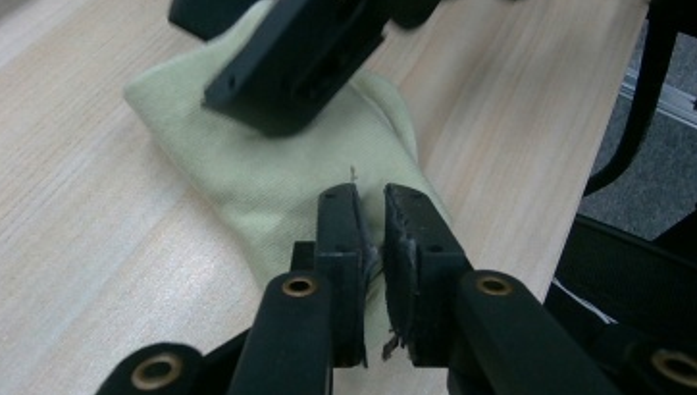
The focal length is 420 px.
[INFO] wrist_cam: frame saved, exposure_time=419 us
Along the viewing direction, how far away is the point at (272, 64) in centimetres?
10 cm
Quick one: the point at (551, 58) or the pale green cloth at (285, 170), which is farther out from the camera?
the point at (551, 58)
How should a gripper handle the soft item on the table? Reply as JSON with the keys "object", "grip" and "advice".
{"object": "folded cloth", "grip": "gentle pinch", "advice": "Pinch an edge or fold of the fabric and lift slowly so it doesn't slip or bunch up."}
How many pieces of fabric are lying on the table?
Just one
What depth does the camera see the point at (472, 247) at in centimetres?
13 cm
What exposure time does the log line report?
The log line reports an exposure time of 419 us.
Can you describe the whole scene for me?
Black gripper jaws with brass-coloured ring fittings reach over a light wood-grain table, where a pale green cloth lies. Another black mechanical part hangs over the cloth from the top of the view. To the right, past the table's edge, there are black furniture-like parts and a grey floor.
